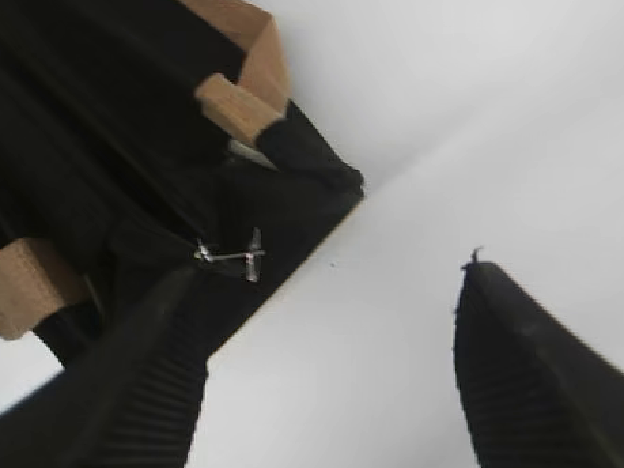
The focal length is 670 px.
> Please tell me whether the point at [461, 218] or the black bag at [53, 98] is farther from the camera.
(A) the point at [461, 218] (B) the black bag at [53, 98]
(A)
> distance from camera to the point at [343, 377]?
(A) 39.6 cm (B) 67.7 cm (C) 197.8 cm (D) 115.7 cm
(A)
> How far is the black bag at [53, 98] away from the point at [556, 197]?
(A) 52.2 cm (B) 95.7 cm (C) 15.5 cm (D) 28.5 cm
(D)
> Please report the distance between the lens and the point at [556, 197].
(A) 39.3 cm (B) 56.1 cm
(A)
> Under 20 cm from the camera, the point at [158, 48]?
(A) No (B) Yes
(A)
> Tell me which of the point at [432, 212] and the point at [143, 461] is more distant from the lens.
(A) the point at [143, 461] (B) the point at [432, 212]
(B)
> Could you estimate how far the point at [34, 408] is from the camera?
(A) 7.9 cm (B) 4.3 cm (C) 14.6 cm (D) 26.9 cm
(A)
